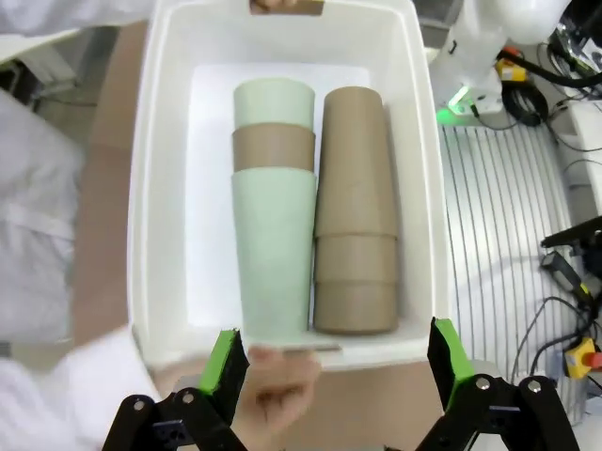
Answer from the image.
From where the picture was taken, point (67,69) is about 153.7 centimeters away.
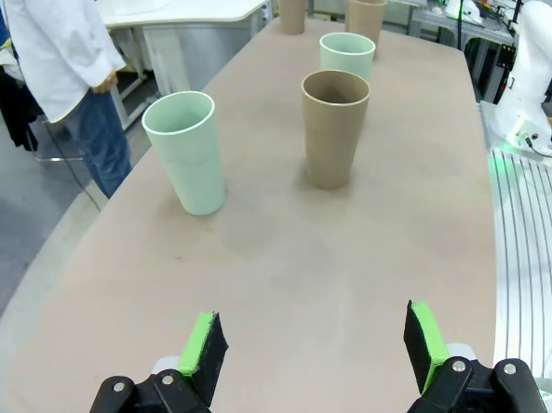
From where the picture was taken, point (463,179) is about 51.6 centimeters away.
